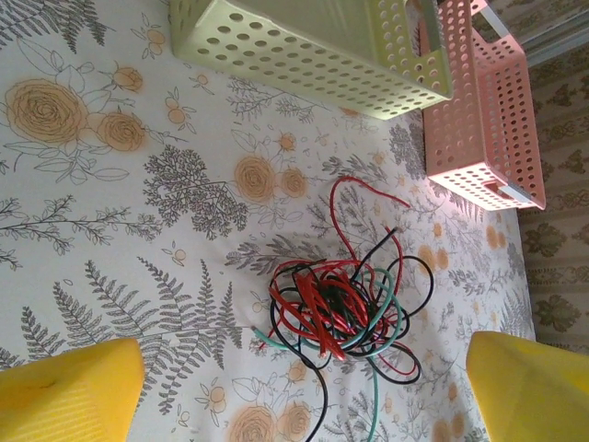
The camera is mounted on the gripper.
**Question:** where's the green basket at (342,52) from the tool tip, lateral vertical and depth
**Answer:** 3 centimeters right / 7 centimeters up / 23 centimeters forward.

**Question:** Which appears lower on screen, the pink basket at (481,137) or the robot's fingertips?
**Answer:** The robot's fingertips.

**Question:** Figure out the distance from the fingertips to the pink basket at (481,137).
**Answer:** 42 centimeters.

